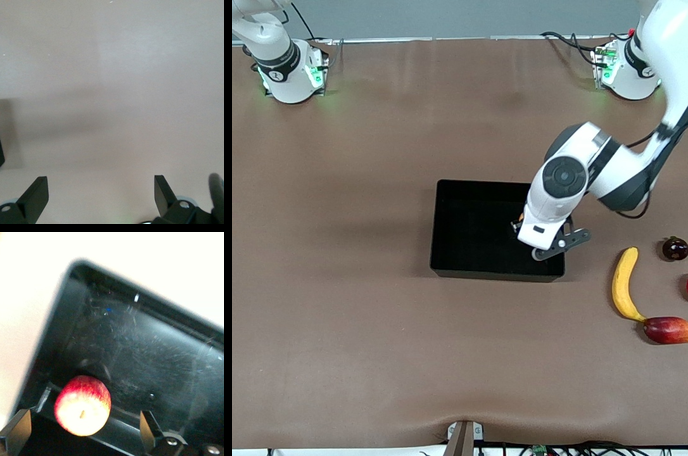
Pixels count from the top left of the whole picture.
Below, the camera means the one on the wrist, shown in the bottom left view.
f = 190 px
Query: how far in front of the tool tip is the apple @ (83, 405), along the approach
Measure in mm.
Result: Approx. 57 millimeters.
